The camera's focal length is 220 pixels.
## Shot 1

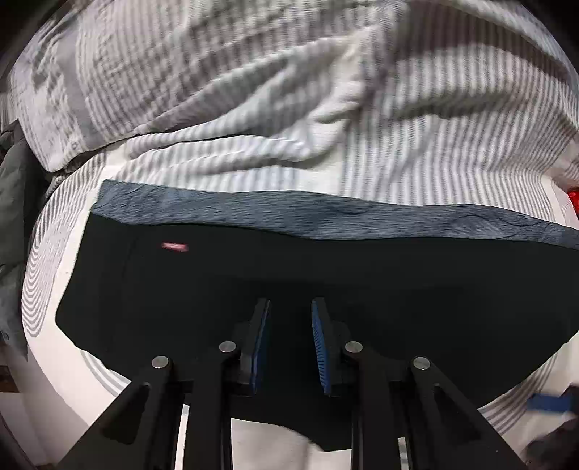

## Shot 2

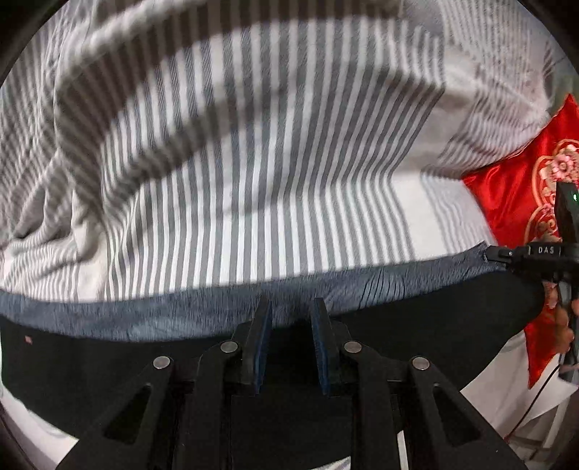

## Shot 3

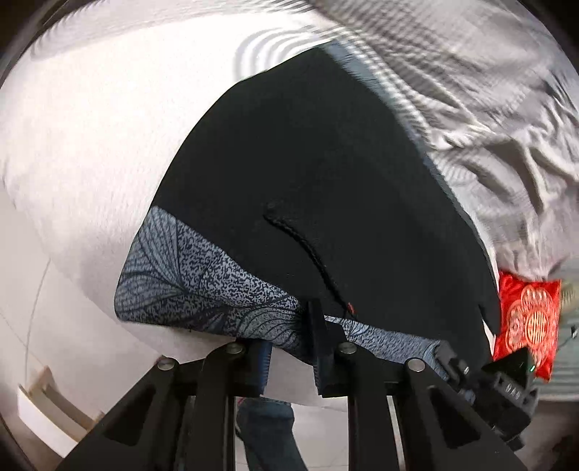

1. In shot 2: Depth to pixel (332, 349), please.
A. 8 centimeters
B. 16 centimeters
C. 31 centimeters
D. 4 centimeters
A
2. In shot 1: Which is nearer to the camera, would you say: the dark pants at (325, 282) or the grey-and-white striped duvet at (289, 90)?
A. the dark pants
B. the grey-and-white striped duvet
A
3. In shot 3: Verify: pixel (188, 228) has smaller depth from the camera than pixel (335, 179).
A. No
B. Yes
B
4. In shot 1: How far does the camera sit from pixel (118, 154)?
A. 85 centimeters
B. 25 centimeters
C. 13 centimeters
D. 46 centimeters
B
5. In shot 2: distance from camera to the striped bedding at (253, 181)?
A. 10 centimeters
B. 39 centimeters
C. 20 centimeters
C
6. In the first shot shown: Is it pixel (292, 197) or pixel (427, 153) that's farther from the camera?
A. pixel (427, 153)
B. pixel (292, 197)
A
